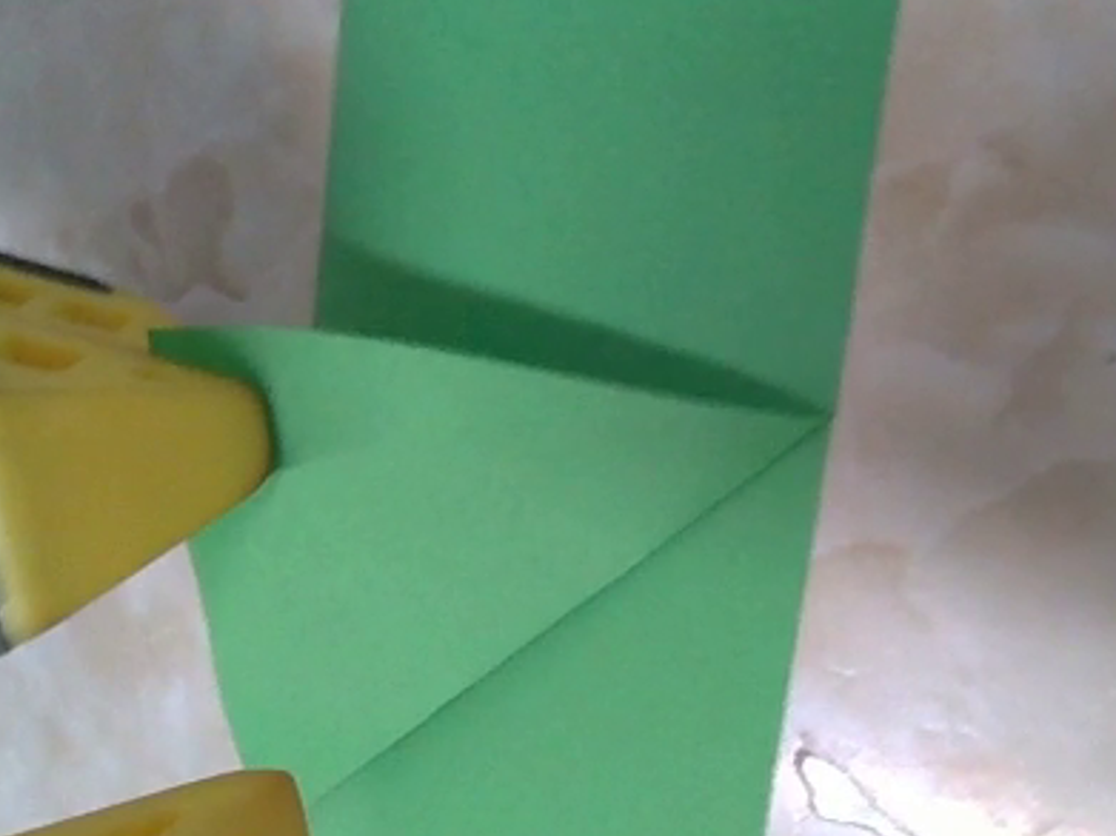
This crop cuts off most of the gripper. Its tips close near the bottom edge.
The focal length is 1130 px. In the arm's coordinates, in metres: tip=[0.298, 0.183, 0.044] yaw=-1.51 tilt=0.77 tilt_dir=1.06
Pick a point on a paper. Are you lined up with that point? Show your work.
Paper: pixel (506, 592)
Going straight down, the gripper lands at: (936, 718)
Offset right in the picture ≈ -0.064 m
Offset up in the picture ≈ 0.006 m
Picture right, in the arm's axes = (cos(yaw), sin(yaw)) = (cos(-1.51), sin(-1.51)) = (0.061, -0.998)
Picture up, in the arm's axes = (-sin(yaw), cos(yaw)) = (0.998, 0.061)
Move = offset right × picture right + offset up × picture up = -0.064 × (0.061, -0.998) + 0.006 × (0.998, 0.061) = (0.002, 0.064) m
Goal = tip + move = (0.298, 0.183) + (0.002, 0.064) = (0.300, 0.247) m
Distance to move = √(0.002² + 0.064²) = 0.064 m
Lined up (within 0.02 m)? 0.064 ≥ 0.02, so no
